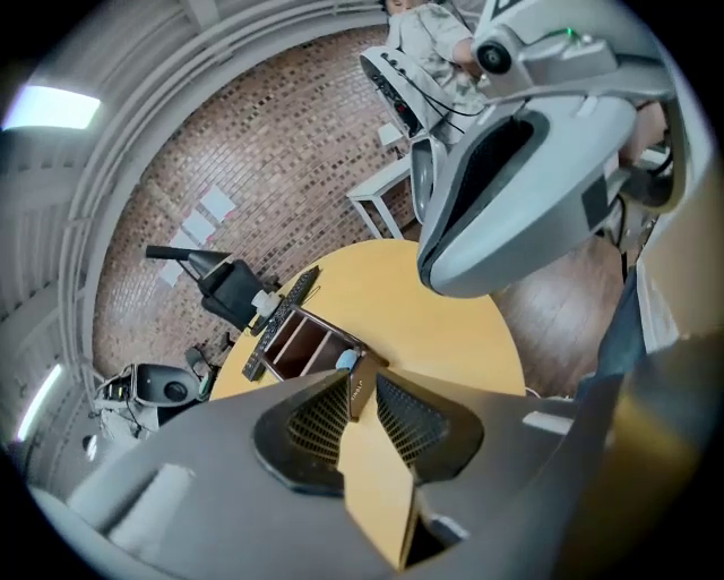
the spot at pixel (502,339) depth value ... 18.3 cm
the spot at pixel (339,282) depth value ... 51.9 cm
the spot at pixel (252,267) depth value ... 160.8 cm
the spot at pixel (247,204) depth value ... 133.9 cm
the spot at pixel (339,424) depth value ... 9.4 cm
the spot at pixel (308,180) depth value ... 145.5 cm
